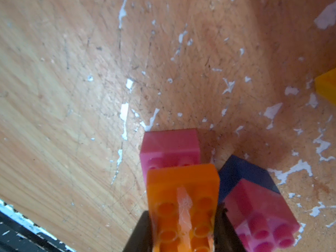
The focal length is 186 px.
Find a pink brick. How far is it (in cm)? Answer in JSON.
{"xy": [170, 145], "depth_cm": 10.0}
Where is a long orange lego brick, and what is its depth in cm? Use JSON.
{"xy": [182, 196], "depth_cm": 7.9}
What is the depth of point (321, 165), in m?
0.132
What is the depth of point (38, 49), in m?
0.089
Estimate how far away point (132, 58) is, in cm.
9.3
